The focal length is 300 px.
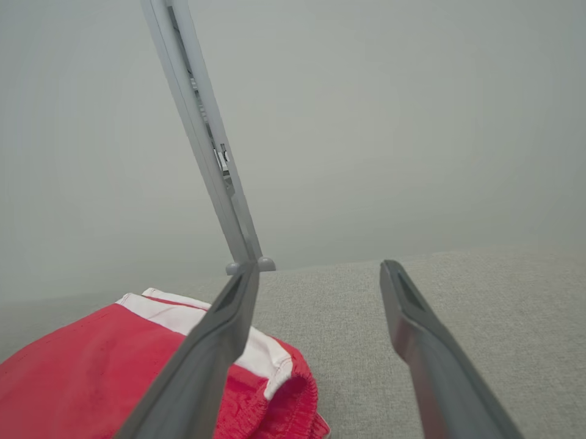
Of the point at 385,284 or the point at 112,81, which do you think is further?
the point at 112,81

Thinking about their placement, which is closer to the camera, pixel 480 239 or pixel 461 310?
pixel 461 310

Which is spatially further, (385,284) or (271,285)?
(271,285)

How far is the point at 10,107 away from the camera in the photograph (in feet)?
2.115

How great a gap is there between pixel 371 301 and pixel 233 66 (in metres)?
0.472

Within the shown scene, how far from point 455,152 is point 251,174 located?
388 millimetres

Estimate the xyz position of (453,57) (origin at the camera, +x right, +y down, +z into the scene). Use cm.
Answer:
(25.6, -26.0, 48.1)

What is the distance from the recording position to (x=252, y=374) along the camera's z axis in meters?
0.186

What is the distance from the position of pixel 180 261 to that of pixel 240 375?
58.5 centimetres

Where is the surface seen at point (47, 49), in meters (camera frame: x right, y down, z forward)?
(-0.447, -0.310, 0.586)

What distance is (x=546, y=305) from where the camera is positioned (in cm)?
23.0

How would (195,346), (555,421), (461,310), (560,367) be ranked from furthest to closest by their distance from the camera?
(461,310) → (560,367) → (555,421) → (195,346)

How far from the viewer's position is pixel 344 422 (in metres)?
0.175

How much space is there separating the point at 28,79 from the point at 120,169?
0.228m

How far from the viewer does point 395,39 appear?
48.9cm

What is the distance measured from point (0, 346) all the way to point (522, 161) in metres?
0.806

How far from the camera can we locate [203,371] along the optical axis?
67 mm

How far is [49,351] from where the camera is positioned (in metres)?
0.283

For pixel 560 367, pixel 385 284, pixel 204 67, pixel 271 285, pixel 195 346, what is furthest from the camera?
pixel 204 67

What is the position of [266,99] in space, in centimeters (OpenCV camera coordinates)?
(-4.7, -21.4, 56.3)

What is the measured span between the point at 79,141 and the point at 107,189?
106 mm

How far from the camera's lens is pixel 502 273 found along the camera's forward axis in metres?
0.286

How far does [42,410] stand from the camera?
0.717 feet
